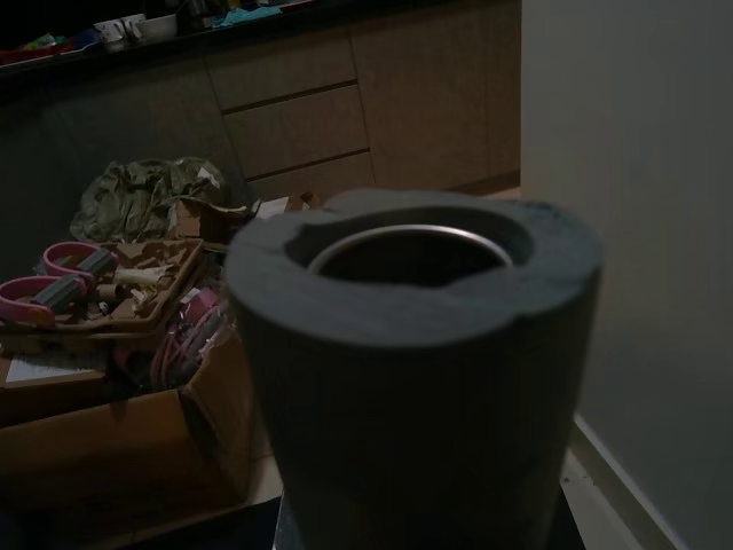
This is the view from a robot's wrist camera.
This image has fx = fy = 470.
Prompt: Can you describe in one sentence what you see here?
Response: A dim kitchen area with a large dark grey cylinder with a hollow top in front, a cardboard box full of assorted items including pink straps to the left, and cabinets under a cluttered counter behind.

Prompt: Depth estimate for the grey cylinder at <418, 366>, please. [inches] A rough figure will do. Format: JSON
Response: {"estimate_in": 2}

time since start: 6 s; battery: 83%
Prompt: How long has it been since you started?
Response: 6 seconds

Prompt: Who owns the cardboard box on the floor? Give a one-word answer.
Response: Unknown

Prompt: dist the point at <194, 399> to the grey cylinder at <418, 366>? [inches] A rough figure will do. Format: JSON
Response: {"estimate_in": 31}

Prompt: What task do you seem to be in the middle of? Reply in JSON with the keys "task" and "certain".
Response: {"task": "unclear; possibly something involving the dark hollow cylinder in front", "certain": false}

